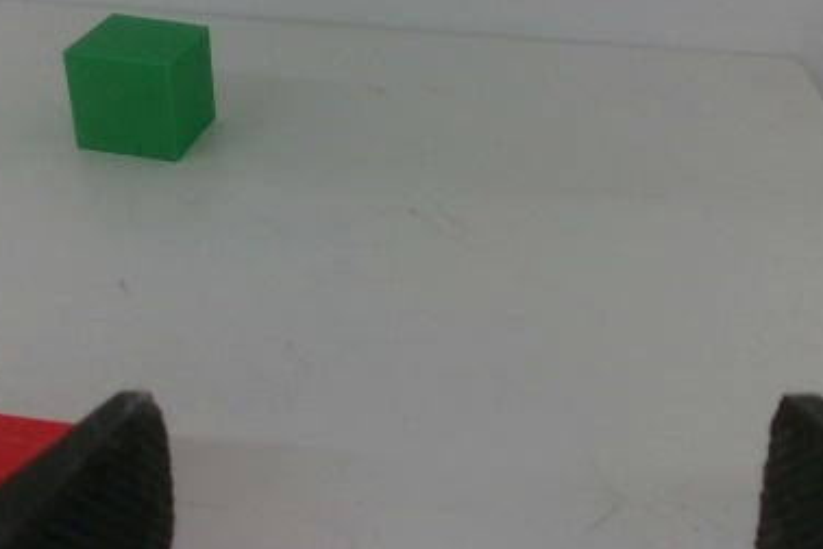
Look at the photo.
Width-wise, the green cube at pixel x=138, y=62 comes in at 70 millimeters.
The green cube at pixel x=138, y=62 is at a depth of 463 millimeters.
